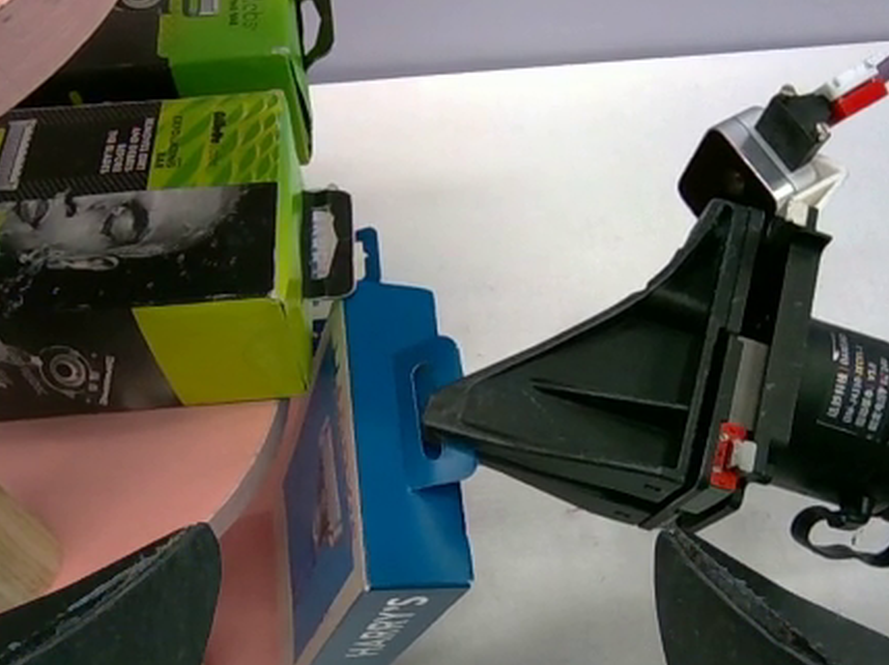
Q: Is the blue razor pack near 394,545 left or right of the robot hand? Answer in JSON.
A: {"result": "left"}
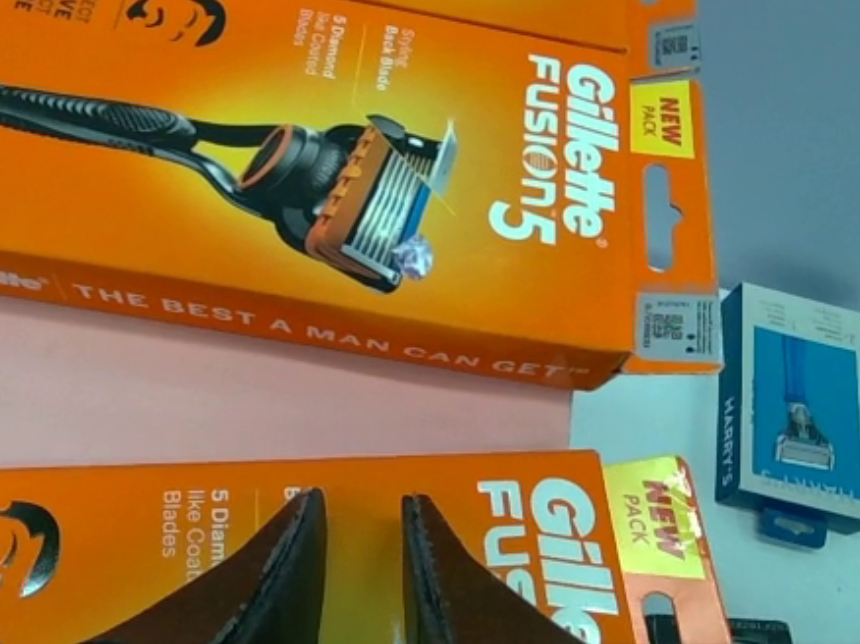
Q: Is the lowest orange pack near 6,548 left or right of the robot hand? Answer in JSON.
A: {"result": "left"}
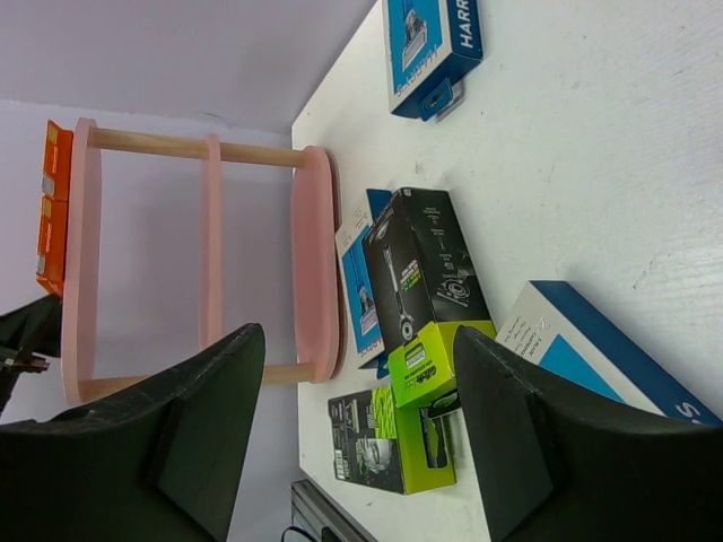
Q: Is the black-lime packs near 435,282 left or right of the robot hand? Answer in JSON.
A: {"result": "right"}
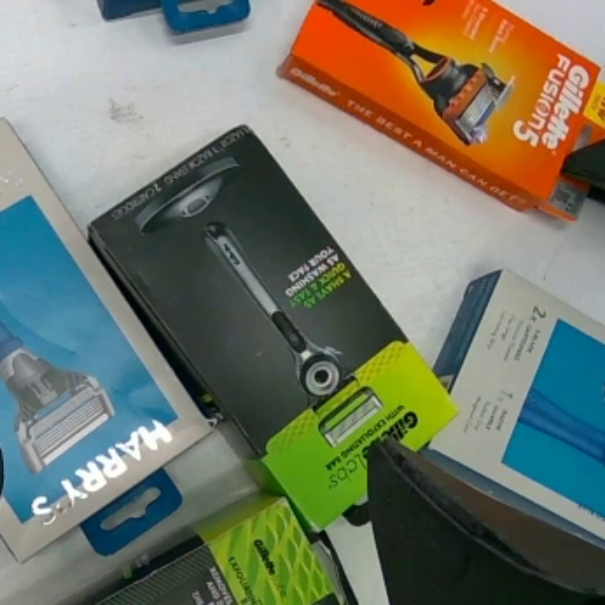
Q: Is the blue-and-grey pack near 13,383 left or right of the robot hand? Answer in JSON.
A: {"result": "left"}
